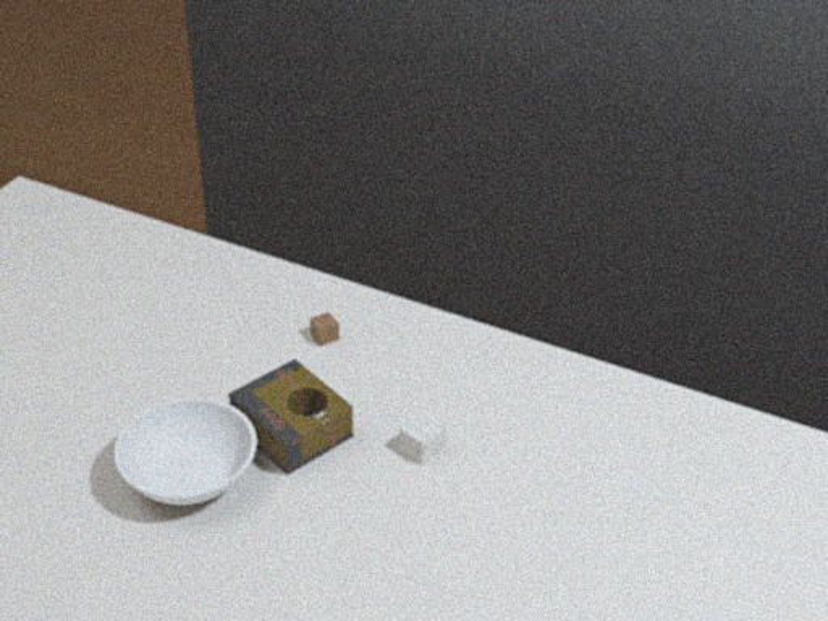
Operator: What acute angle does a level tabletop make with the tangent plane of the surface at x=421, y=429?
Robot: approximately 1°
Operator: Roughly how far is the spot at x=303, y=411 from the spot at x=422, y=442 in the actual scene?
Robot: approximately 10.4 cm
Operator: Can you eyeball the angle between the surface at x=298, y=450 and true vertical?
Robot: approximately 0°
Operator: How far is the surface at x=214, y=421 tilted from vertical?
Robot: approximately 33°
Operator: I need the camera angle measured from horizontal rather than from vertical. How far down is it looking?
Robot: approximately 39°
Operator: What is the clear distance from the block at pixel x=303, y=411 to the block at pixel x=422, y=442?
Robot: approximately 3.7 cm
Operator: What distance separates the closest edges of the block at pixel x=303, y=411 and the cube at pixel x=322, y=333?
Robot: approximately 5.4 cm
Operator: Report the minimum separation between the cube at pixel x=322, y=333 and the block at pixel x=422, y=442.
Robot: approximately 13.0 cm
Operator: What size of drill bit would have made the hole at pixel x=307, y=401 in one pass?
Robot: approximately 3.2 cm
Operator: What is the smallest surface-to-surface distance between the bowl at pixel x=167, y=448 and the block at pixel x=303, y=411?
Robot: approximately 0.4 cm
